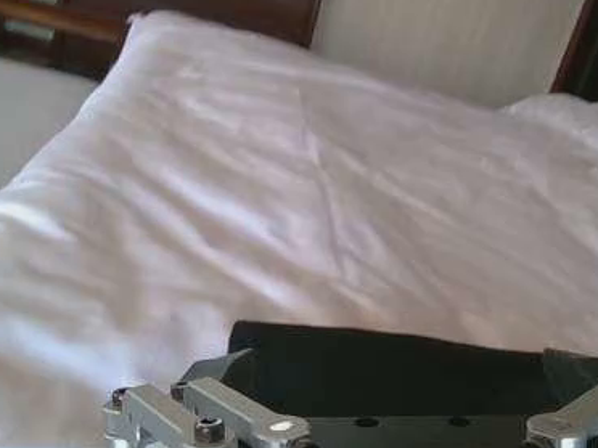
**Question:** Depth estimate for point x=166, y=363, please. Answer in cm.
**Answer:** 38.4 centimeters or so.

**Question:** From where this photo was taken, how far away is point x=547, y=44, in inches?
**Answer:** 142.7 inches or so.

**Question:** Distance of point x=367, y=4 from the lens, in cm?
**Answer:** Point x=367, y=4 sits about 346.7 centimeters away.

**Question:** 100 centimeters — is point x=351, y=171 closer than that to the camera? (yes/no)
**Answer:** Yes

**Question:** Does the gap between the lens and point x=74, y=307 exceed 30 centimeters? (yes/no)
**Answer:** Yes

